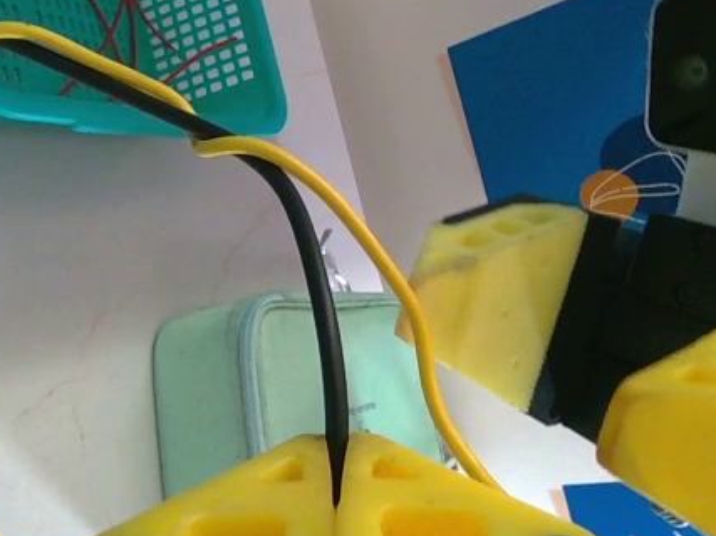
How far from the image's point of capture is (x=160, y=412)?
450 millimetres

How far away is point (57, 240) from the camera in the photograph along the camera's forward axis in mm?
413

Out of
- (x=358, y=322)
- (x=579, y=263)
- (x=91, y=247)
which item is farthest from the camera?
(x=358, y=322)

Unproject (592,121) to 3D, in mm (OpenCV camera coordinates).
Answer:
(262, -164, 737)

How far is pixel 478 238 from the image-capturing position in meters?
0.17

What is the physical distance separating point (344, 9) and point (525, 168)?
324 mm

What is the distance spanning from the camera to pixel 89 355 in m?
0.42

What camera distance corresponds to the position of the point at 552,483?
2.628 ft

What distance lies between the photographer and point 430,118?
2.697ft

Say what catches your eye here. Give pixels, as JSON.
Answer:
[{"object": "black cable", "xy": [324, 329]}]

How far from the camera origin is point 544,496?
807 mm

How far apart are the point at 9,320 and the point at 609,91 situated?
637 millimetres

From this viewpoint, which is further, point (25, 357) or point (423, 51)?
point (423, 51)

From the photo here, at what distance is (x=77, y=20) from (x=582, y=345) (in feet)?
1.40

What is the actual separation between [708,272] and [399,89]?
0.70 meters

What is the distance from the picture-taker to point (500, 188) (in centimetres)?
79.2

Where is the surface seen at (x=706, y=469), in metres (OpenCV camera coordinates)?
(0.052, 0.030, 0.102)

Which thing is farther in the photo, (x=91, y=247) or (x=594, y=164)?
(x=594, y=164)
